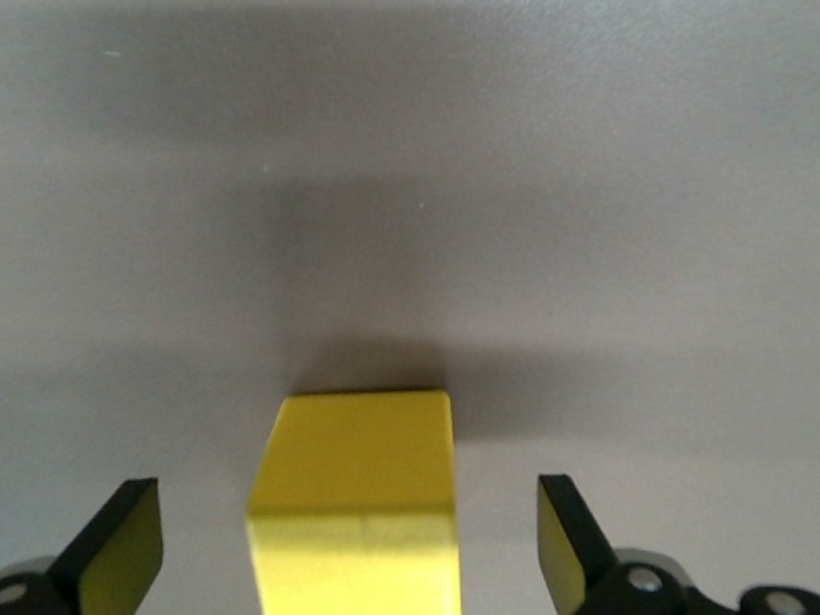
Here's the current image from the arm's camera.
### Give the distance from the end effector fingertips to the block near [356, 534].
(A) 1.2 cm
(B) 0.6 cm
(C) 2.3 cm
(D) 4.4 cm
(C) 2.3 cm

